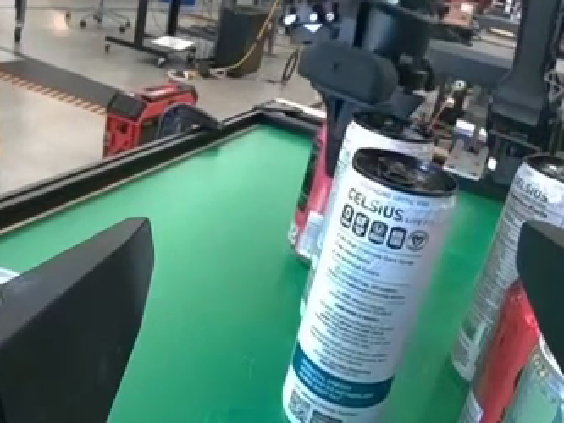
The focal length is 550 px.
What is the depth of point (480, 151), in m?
0.800
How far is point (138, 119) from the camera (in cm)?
204.7
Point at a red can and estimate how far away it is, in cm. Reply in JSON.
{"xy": [314, 193], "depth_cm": 43.1}
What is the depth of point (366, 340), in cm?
26.3
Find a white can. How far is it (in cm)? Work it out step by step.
Position in the image: (390, 217)
Edge pixels: (313, 283), (416, 316)
Size in the image = √((416 − 313)² + (316 − 283)²) = 108 px
Physical size ≈ 5.2 cm
Depth = focal length × physical size ÷ size in the image = 550 × 5.2 ÷ 108 = 26.5 cm
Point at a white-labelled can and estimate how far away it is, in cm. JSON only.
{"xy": [559, 192], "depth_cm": 29.8}
